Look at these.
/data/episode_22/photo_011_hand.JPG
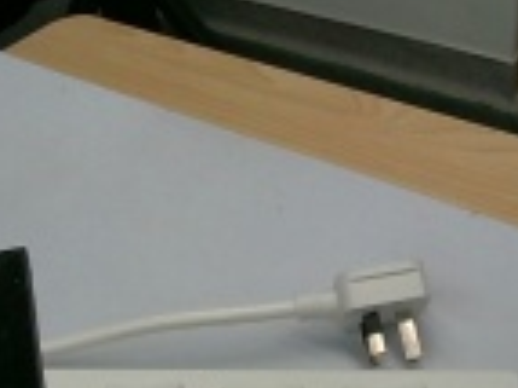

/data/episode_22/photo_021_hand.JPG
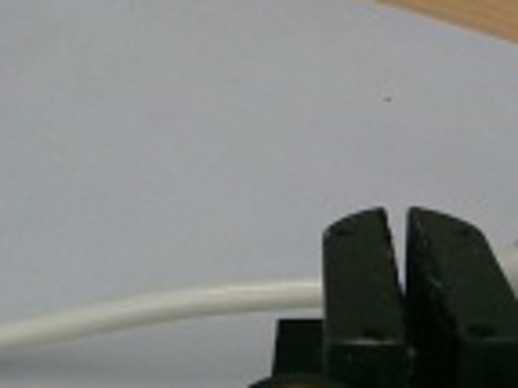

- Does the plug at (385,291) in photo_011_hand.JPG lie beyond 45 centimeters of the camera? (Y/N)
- N
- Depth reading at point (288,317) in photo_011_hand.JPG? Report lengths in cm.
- 31.3 centimeters
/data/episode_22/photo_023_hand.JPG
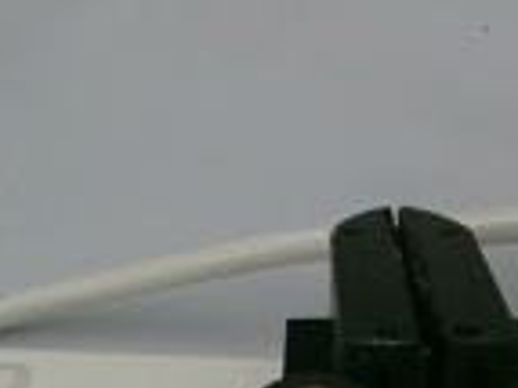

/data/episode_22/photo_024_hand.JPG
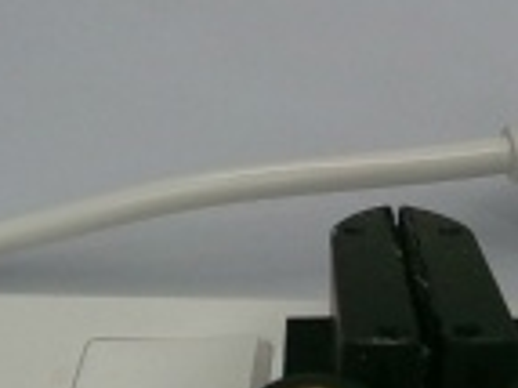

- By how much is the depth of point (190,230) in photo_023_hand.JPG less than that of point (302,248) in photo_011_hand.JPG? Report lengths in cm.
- 18.7 centimeters
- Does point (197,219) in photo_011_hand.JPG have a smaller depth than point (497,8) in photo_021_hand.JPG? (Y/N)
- N
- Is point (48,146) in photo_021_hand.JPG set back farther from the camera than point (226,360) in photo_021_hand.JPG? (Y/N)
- Y
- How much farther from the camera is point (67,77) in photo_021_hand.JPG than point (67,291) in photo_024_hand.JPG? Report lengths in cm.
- 11.0 centimeters
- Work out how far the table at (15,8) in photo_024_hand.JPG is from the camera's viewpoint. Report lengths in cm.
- 23.6 centimeters
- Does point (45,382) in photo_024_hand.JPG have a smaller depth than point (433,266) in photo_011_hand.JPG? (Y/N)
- Y
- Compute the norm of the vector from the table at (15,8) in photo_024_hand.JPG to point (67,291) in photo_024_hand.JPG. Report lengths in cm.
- 11.0 centimeters
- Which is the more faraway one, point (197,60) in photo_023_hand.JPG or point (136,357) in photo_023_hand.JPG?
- point (197,60) in photo_023_hand.JPG
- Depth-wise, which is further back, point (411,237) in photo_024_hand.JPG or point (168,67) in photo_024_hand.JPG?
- point (168,67) in photo_024_hand.JPG
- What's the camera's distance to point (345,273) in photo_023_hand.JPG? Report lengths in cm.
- 9.2 centimeters
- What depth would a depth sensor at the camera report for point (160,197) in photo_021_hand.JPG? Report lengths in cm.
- 22.4 centimeters
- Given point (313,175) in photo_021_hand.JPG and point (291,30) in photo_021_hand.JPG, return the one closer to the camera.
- point (313,175) in photo_021_hand.JPG
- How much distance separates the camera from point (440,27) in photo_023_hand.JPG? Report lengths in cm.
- 21.8 centimeters
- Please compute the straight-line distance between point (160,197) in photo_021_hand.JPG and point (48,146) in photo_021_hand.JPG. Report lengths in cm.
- 4.6 centimeters
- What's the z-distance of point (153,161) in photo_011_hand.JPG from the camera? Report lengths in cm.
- 44.2 centimeters
